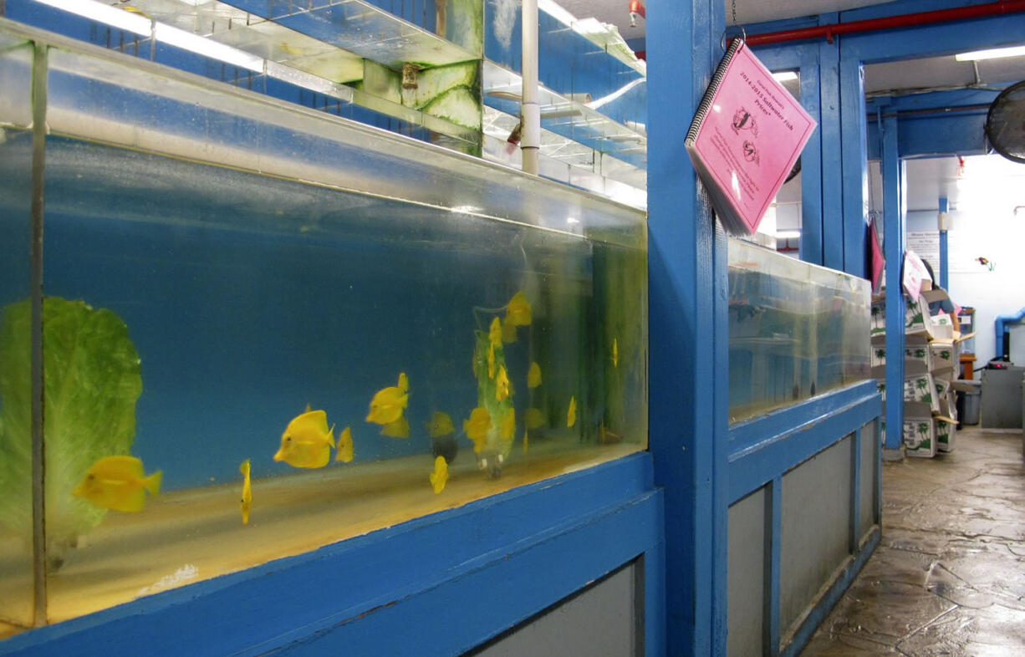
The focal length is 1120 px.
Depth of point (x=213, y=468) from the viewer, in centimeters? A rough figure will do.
Roughly 146 centimeters
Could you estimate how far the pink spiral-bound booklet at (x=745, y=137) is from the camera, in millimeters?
Roughly 2161 millimeters
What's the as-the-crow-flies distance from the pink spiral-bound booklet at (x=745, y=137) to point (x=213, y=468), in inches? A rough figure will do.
Roughly 48 inches
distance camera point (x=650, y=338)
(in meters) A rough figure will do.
Roughly 2.12 meters
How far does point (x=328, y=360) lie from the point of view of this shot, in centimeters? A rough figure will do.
Roughly 155 centimeters
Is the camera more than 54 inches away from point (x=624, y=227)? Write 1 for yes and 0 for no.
1
